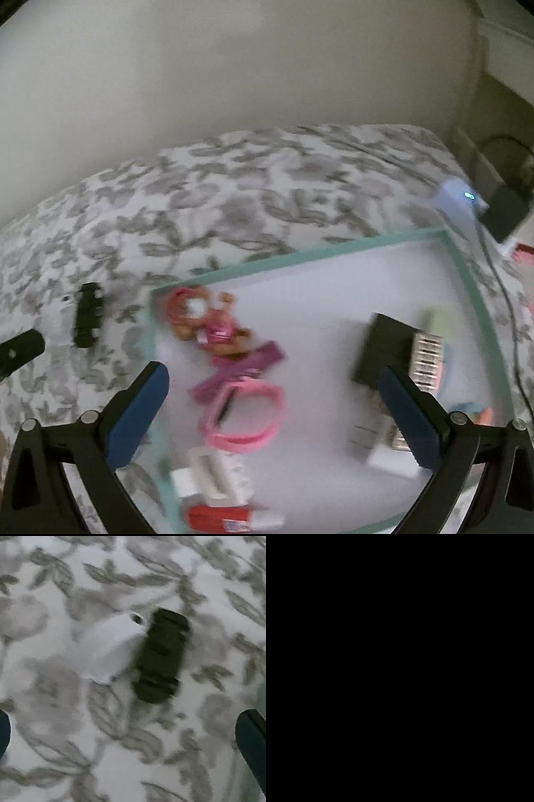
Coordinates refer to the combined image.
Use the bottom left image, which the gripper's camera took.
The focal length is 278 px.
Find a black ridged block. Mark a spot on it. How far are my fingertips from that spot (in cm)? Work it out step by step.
Where the fingertips would meet: pixel (120, 705), depth: about 13.1 cm
Black ridged block: pixel (162, 661), depth: about 20.5 cm
Forward = object depth - fingertip depth = 20.5 - 13.1 = 7.4 cm
Right of the fingertips: about 3.1 cm
Down from the fingertips: about -1.4 cm
Straight-line distance = sqrt(forward^2 + right^2 + down^2) = sqrt(7.4^2 + 3.1^2 + (-1.4)^2) = 8.1 cm
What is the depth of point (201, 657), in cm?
23.2
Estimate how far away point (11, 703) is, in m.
0.205
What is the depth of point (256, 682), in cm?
22.7
